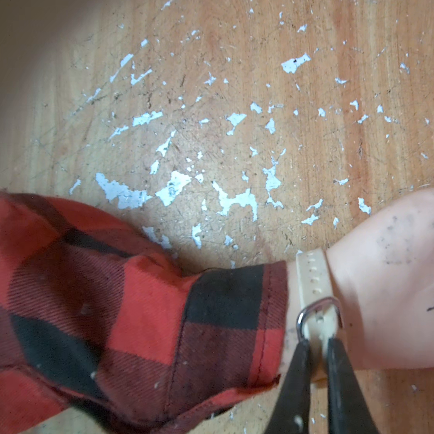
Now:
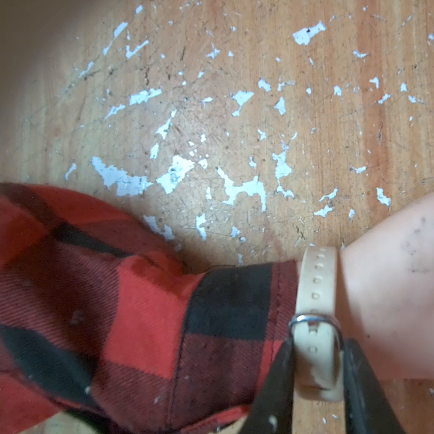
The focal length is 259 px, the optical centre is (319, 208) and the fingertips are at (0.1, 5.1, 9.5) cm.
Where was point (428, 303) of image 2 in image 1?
[403, 293]
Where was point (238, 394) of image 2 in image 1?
[232, 380]
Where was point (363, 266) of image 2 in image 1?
[345, 260]
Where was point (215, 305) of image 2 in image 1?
[212, 297]
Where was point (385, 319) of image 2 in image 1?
[365, 308]
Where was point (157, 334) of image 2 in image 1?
[159, 324]
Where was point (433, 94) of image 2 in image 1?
[405, 114]
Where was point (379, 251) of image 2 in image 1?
[358, 247]
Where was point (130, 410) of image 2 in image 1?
[131, 395]
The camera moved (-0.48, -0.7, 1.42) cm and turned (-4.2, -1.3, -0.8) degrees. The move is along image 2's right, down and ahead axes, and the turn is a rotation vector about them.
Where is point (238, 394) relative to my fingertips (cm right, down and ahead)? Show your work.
Same point in image 1: (232, 380)
Lens distortion: small
With the camera's turn undone = (232, 380) rotated by (4.2, 1.3, 0.8) degrees = (240, 352)
Disparity in y = 352 - 394 = -42 px
Pixels from centre = 352 - 208 = 144 px
Depth = (focal length · move down - pixels from centre · move ahead) / disparity = (259 · (-0.7) - 144 · 1.42) / (-42) = (-181.3 - 204.48) / (-42) = -385.78 / (-42) = 9.2 cm
Right of the camera ≈ -2.9 cm
Down from the camera ≈ 6.1 cm
Offset = (right, down, depth) - fingertips = (-2.9, 6.1, 9.2) - (0.1, 5.1, 9.5) = (-3.0, 1.0, -0.3) cm
Would closing now pinch that exact spot? maybe
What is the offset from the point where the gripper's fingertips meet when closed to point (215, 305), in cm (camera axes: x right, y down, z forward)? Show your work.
Same point in image 1: (212, 297)
Lens distortion: small
With the camera's turn undone = (212, 297) rotated by (4.2, 1.3, 0.8) degrees = (220, 274)
Disparity in y = 274 - 305 = -31 px
Pixels from centre = 274 - 208 = 66 px
Depth = (focal length · move down - pixels from centre · move ahead) / disparity = (259 · (-0.7) - 66 · 1.42) / (-31) = (-181.3 - 93.72) / (-31) = -275.02 / (-31) = 8.9 cm
Right of the camera ≈ -3.5 cm
Down from the camera ≈ 3.1 cm
Offset = (right, down, depth) - fingertips = (-3.5, 3.1, 8.9) - (0.1, 5.1, 9.5) = (-3.6, -2.0, -0.6) cm
Would closing now pinch that exact spot? no
